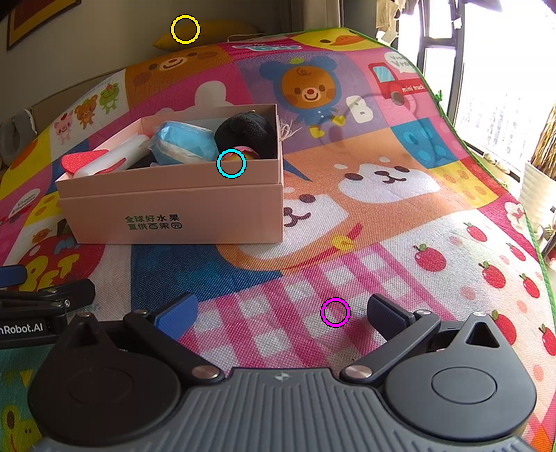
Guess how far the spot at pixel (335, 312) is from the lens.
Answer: 15.2 cm.
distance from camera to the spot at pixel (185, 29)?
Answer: 70.8 cm.
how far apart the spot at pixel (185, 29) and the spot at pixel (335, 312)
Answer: 107.6 cm.
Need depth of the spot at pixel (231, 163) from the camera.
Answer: 15.9 cm.
